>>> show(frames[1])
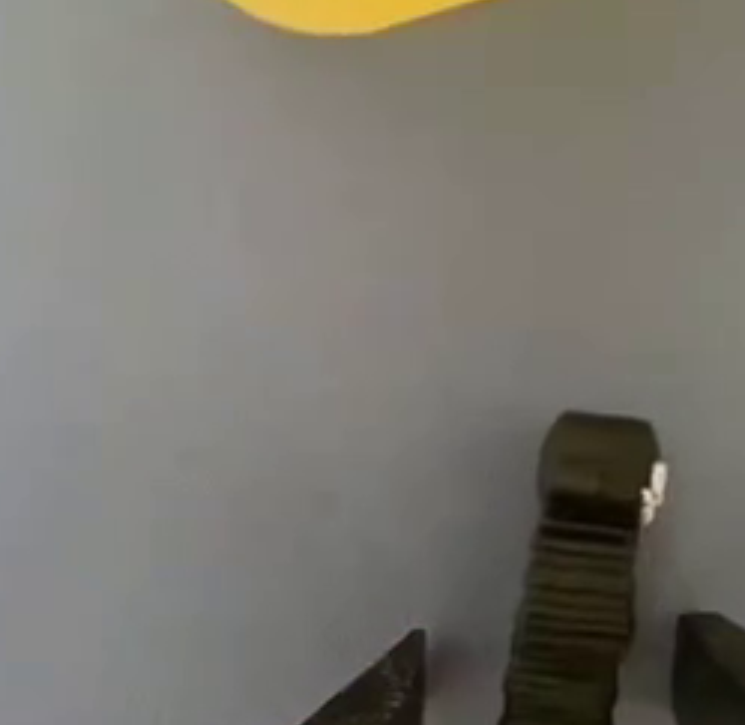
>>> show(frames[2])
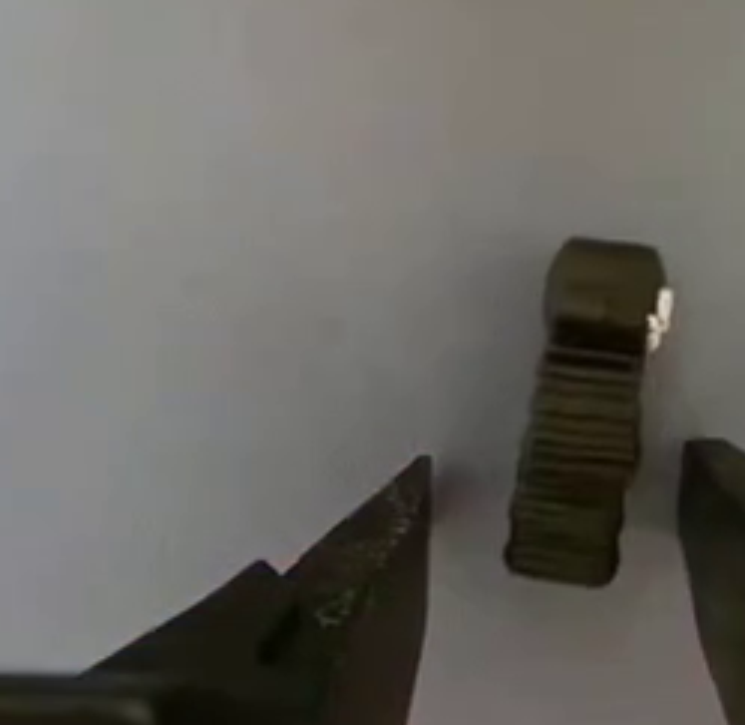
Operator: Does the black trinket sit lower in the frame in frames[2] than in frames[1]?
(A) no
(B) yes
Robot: A
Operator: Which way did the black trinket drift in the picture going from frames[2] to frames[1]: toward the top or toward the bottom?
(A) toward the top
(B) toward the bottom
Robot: B
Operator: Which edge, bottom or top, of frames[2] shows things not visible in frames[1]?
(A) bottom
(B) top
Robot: A
